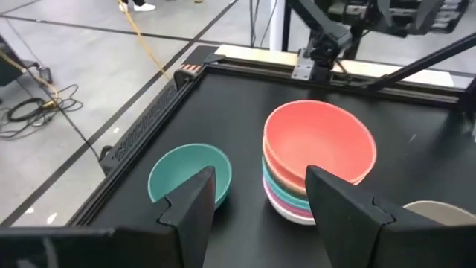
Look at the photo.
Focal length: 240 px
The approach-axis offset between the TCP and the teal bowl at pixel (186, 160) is 13.6in.
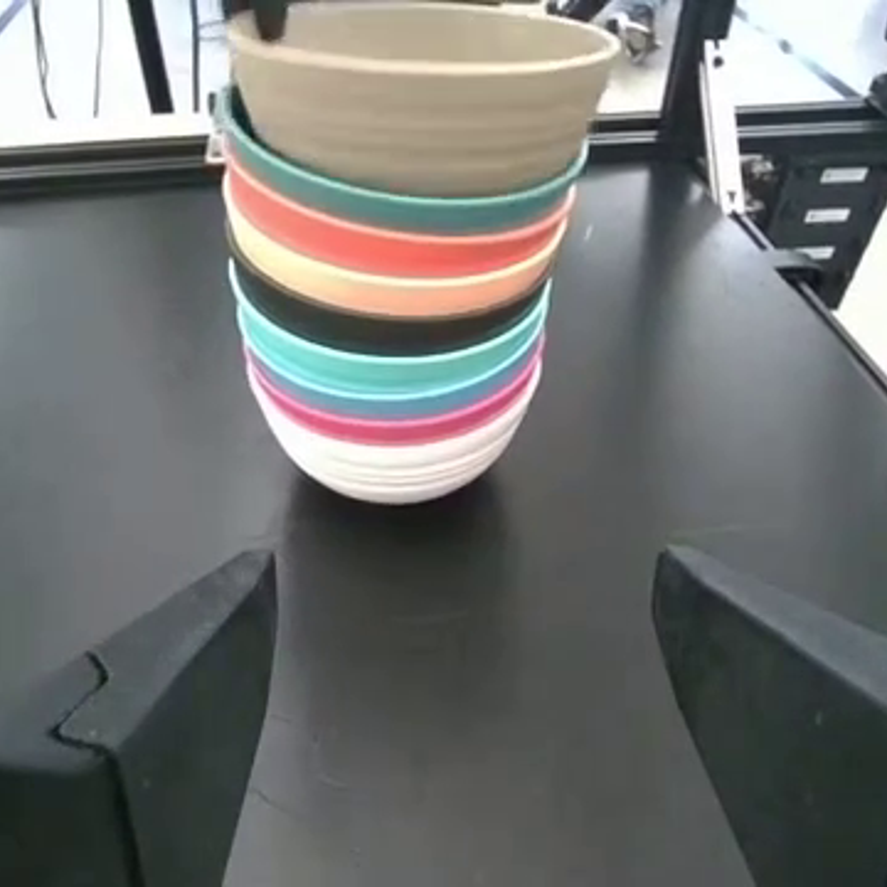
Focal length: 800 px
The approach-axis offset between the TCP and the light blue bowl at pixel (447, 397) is 9.4in.
